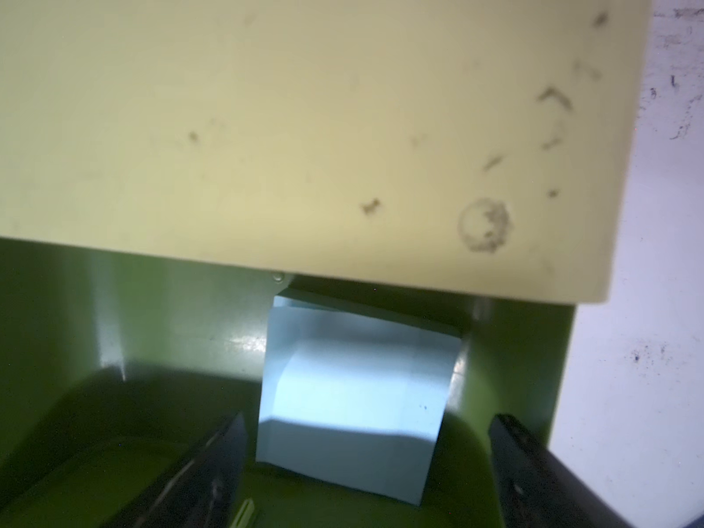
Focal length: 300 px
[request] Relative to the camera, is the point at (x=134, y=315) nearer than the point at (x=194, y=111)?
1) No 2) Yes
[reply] 1
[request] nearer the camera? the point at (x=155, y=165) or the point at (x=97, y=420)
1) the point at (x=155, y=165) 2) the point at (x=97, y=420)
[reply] 1
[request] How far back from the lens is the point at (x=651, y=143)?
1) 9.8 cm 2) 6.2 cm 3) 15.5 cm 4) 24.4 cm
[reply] 4
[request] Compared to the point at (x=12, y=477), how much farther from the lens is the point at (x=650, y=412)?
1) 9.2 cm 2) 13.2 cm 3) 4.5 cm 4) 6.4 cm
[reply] 2
